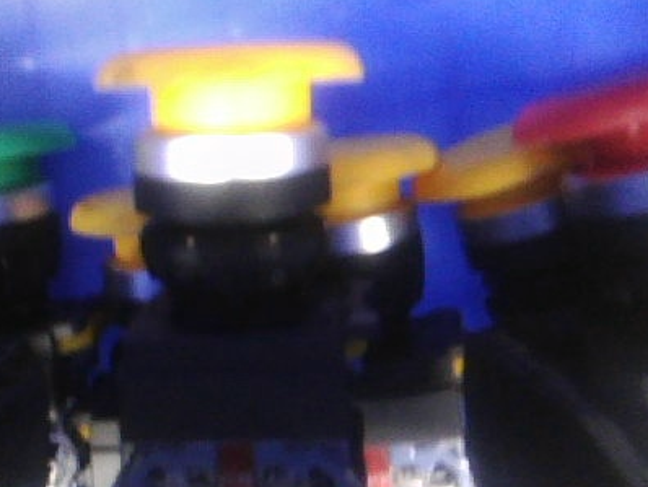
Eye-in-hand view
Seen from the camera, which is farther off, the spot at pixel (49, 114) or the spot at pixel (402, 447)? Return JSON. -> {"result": "spot at pixel (49, 114)"}
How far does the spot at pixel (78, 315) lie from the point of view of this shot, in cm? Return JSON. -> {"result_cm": 15.0}
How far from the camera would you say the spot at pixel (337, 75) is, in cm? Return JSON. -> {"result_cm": 10.8}
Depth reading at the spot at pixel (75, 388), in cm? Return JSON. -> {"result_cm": 14.9}
